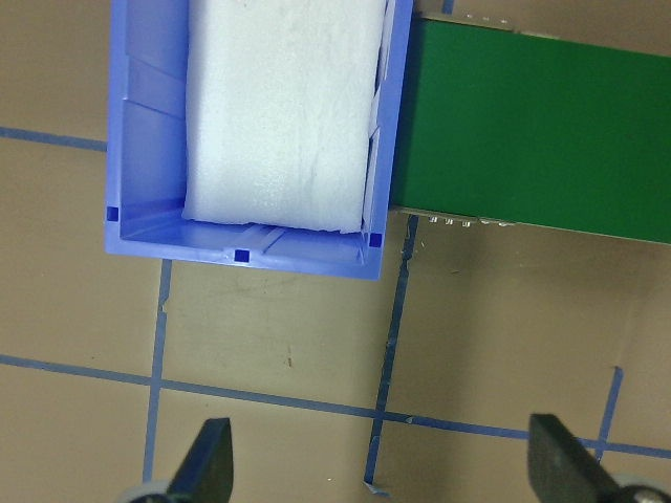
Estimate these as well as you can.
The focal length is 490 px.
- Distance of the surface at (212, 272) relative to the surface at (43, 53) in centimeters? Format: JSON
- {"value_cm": 26.2}
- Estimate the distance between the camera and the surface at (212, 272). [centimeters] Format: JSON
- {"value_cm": 49.4}
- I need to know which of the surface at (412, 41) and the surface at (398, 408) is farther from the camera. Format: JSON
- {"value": "surface at (398, 408)"}
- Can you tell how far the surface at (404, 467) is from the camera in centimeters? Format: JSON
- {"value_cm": 52.5}
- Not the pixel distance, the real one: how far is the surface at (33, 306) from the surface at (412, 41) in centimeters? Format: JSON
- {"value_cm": 45.2}
